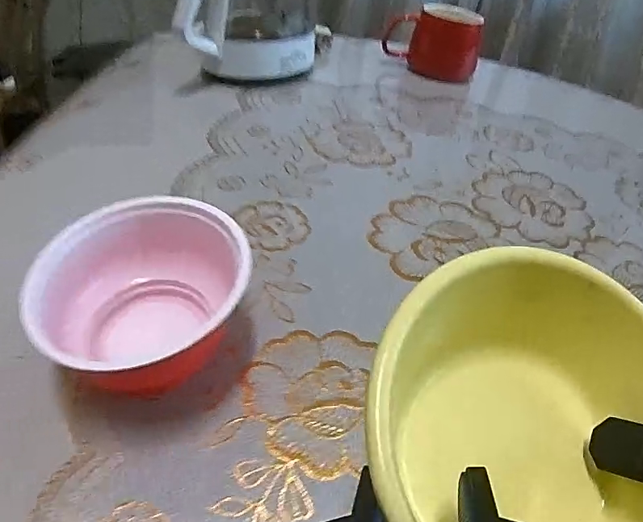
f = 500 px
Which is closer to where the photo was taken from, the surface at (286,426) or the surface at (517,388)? The surface at (517,388)
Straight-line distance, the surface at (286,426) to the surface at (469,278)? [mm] Roughly 128 mm
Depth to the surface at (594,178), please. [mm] Roughly 445 mm
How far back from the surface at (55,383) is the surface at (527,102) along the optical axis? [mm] Roughly 339 mm
